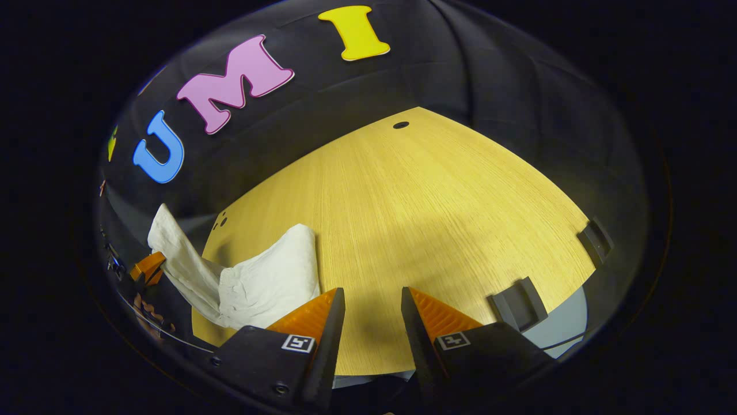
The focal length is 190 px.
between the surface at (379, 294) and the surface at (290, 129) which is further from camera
surface at (290, 129)
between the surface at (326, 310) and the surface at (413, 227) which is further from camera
surface at (413, 227)
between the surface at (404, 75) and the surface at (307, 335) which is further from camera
surface at (404, 75)
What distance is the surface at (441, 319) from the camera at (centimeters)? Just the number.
8.8
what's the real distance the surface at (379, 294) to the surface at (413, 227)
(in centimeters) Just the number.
11.9
